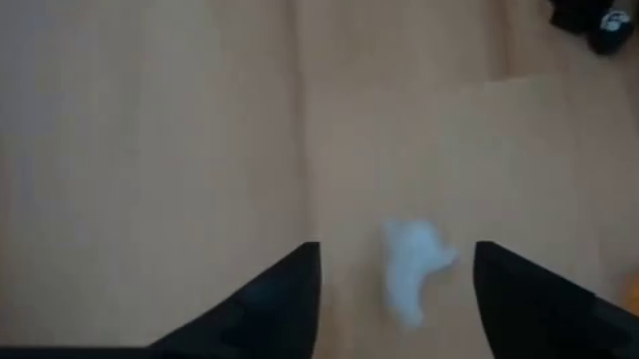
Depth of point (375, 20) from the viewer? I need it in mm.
166
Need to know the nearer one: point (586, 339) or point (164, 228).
point (586, 339)
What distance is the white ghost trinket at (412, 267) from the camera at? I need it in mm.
140
